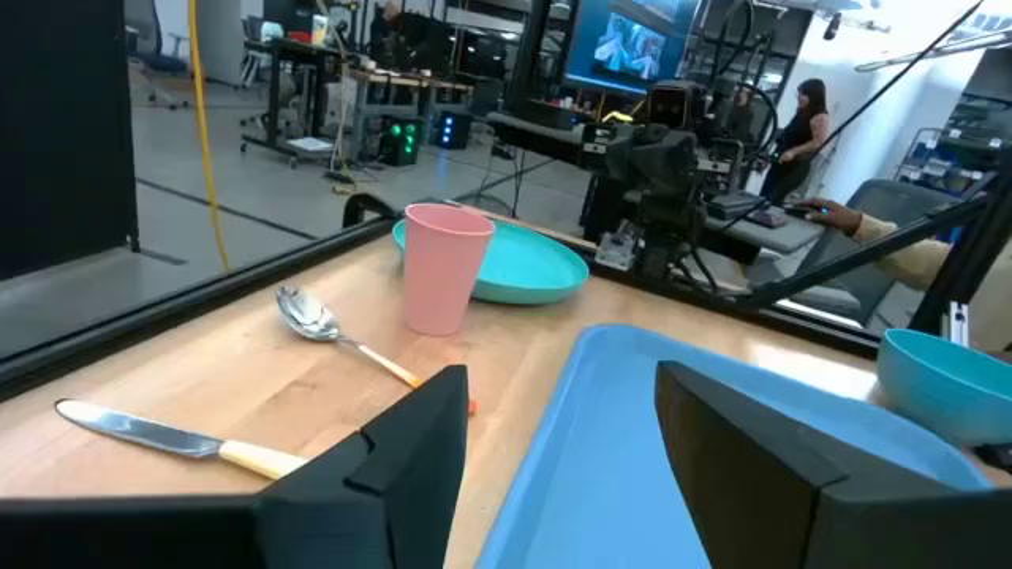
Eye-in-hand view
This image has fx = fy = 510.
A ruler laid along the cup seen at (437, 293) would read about 125mm.
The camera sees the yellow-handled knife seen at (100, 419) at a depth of 286mm.
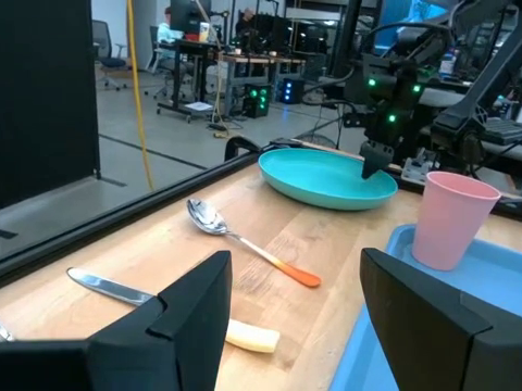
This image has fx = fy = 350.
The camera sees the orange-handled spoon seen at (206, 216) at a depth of 451mm.
